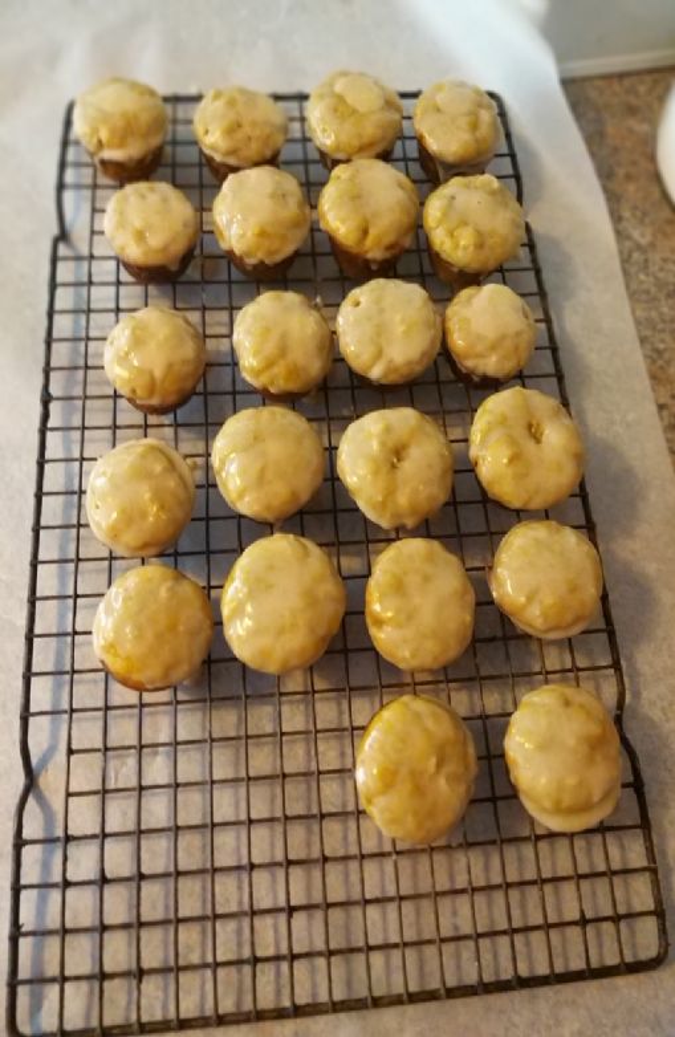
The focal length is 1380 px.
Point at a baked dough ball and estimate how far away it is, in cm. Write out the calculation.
Position in the image: (415, 769)
Edge pixels: (413, 842), (418, 695)
Apparent span = sqrt((418 - 413)**2 + (842 - 695)**2) = 147 px
Physical span ~ 5.2 cm
Distance from the camera = focal length * physical span / apparent span = 1380 * 5.2 / 147 = 48.8 cm
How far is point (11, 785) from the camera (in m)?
0.514
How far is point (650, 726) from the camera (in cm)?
53.0
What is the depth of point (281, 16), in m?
0.688
